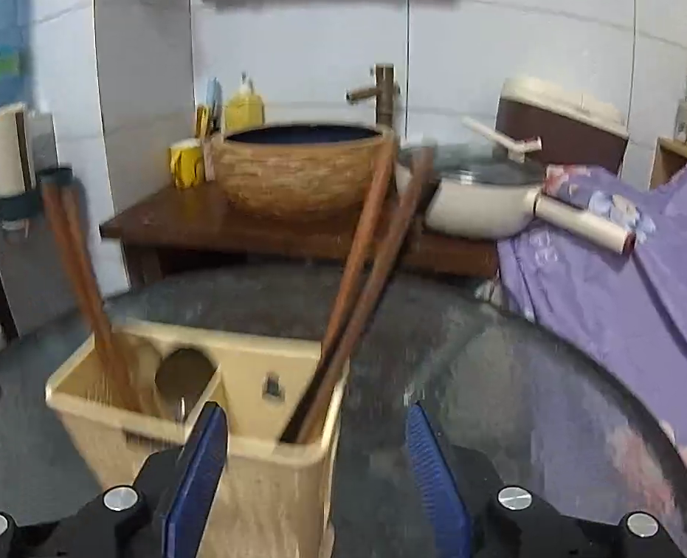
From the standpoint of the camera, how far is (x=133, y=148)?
0.958m

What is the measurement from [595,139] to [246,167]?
702 millimetres

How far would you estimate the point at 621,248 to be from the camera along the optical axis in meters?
0.593

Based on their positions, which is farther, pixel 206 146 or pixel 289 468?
pixel 206 146

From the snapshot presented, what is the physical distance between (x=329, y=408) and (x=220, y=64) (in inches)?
46.47

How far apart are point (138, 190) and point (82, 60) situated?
0.349 metres

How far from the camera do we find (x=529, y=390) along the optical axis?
43.3 cm

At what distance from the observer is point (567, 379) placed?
44.4cm

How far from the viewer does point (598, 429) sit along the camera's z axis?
37.4 centimetres

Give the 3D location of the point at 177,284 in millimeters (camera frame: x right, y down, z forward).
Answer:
(-239, 7, 626)

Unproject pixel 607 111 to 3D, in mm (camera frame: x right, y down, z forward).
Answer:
(581, -367, 823)

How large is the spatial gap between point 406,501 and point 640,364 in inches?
18.45

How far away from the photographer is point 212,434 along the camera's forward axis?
10.3cm

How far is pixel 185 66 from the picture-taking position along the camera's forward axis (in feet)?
3.625

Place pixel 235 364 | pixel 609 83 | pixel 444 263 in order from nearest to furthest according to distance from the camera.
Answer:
1. pixel 235 364
2. pixel 444 263
3. pixel 609 83

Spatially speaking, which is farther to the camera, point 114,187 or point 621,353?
point 114,187

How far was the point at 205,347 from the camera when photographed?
0.771 ft

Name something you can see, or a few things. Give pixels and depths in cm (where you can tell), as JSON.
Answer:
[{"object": "wooden stand", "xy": [195, 219], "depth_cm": 87.8}, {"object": "round glass table", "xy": [536, 408]}, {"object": "beige utensil holder", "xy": [266, 506], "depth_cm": 18.8}, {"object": "white pot", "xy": [477, 202], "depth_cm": 71.4}, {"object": "woven basin", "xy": [308, 170], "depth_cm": 78.0}]
